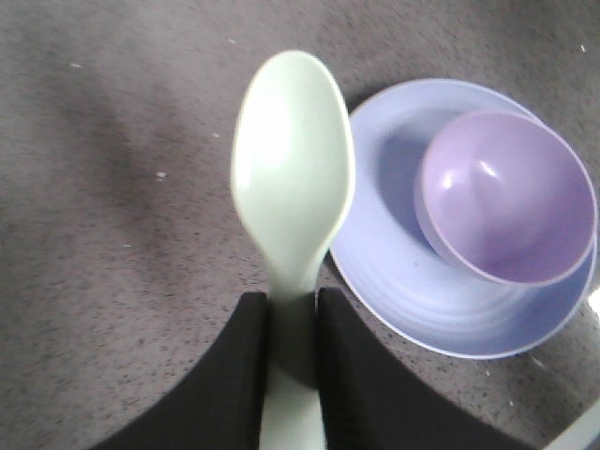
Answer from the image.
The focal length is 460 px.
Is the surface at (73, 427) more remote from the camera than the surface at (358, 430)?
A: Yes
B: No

A: Yes

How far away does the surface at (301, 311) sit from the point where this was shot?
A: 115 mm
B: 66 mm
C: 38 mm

A: 115 mm

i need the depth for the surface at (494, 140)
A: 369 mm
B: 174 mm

A: 369 mm

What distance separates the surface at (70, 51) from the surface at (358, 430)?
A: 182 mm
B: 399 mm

B: 399 mm

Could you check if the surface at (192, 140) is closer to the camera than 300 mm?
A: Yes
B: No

B: No

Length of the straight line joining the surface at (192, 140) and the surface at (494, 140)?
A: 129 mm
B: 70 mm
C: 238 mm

C: 238 mm

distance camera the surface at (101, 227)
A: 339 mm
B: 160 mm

A: 339 mm

